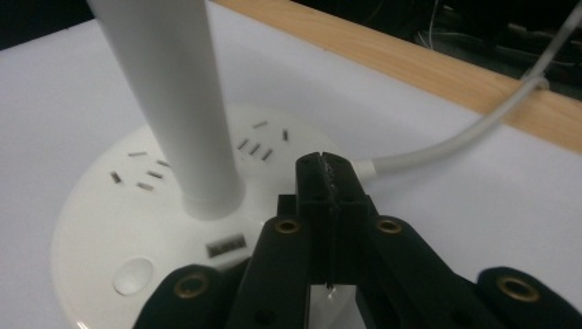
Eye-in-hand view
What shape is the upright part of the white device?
It is a straight cylinder.

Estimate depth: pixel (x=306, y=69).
23.0cm

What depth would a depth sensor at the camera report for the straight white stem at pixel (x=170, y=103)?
7.2cm

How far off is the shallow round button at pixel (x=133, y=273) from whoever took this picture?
9.6cm

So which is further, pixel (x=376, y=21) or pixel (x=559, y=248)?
pixel (x=376, y=21)

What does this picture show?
A black gripper is held in front of a white device with a round base, an upright stem and a cable, standing on a white surface.

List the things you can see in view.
A white round-based device with sockets and a stem, a white cable, a black gripper, a white surface and a wooden edge.

